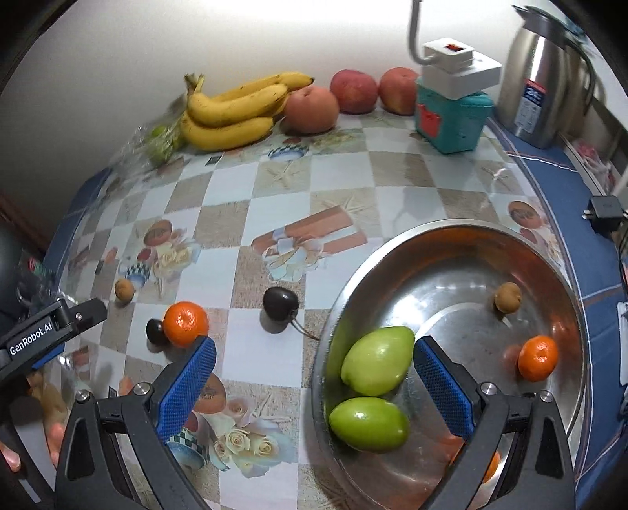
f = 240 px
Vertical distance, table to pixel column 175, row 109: 4.9 cm
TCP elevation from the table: 4.7 cm
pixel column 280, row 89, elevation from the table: 5.8 cm
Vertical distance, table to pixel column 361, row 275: 3.2 cm
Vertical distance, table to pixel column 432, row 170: 0.0 cm
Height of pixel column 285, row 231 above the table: 0.0 cm
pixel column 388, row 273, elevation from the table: 2.1 cm
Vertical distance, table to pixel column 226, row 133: 2.6 cm
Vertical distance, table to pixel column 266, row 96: 5.7 cm
